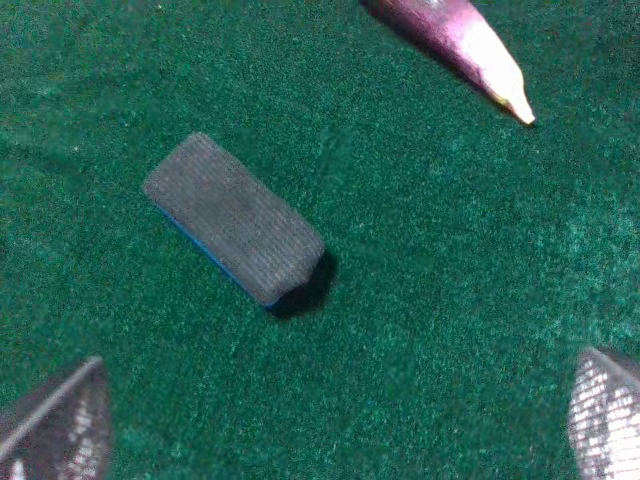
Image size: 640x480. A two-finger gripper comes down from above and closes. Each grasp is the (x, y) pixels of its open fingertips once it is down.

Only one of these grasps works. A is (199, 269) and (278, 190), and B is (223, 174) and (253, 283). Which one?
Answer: A

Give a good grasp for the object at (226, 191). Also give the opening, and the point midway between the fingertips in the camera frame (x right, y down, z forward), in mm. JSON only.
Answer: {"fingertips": [[193, 269], [280, 188]], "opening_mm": 76, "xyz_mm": [-53, -8, 386]}

